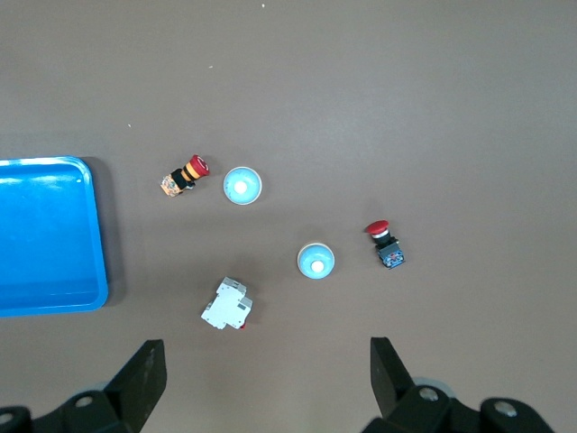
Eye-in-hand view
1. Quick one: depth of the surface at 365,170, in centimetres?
59.6
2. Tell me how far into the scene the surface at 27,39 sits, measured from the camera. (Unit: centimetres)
56.0
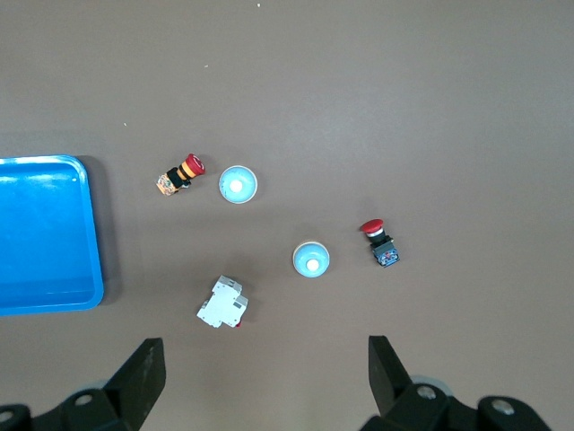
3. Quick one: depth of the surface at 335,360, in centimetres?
64.8
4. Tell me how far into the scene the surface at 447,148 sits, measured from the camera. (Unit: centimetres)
59.4
